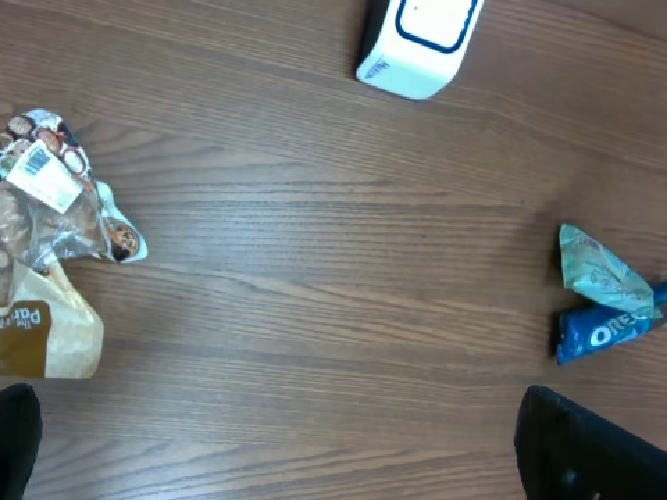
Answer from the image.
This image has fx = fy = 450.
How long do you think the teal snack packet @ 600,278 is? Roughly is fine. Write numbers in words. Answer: twelve centimetres
